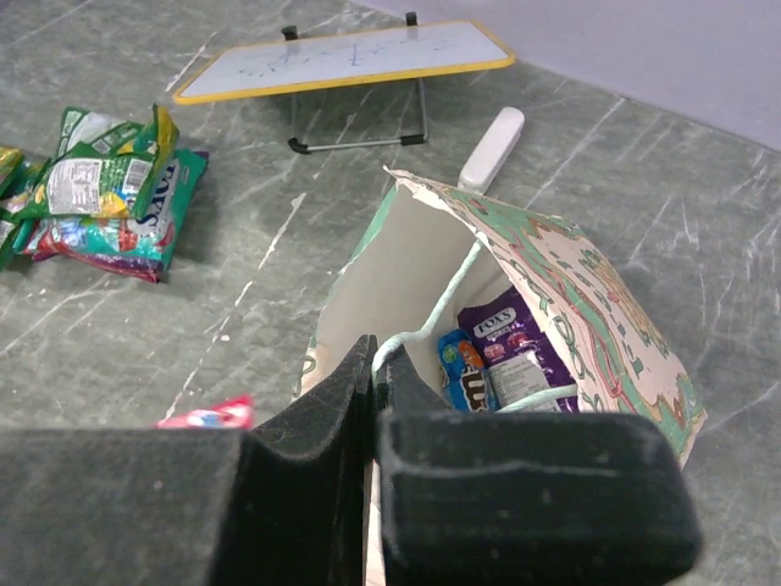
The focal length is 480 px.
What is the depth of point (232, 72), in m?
0.46
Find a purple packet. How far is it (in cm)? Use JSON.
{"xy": [521, 360], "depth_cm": 43.0}
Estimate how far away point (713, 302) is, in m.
0.47
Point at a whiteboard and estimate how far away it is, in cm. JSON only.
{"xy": [441, 48], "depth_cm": 46.1}
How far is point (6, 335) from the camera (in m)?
0.48
